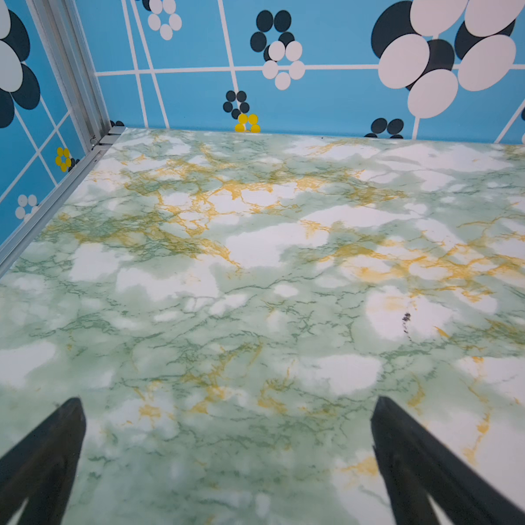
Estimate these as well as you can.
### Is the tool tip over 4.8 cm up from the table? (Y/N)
Y.

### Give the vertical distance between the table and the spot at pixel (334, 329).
Roughly 0.0 cm.

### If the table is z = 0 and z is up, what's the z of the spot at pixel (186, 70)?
Roughly 6.5 cm.

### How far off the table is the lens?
Roughly 18.8 cm.

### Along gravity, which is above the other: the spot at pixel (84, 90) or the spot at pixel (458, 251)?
The spot at pixel (84, 90).

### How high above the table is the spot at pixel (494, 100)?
Roughly 3.6 cm.

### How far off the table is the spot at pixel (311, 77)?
Roughly 5.7 cm.

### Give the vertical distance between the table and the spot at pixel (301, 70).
Roughly 6.4 cm.

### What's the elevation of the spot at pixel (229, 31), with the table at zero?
Roughly 10.7 cm.

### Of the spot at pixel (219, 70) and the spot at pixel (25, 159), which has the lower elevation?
The spot at pixel (25, 159).

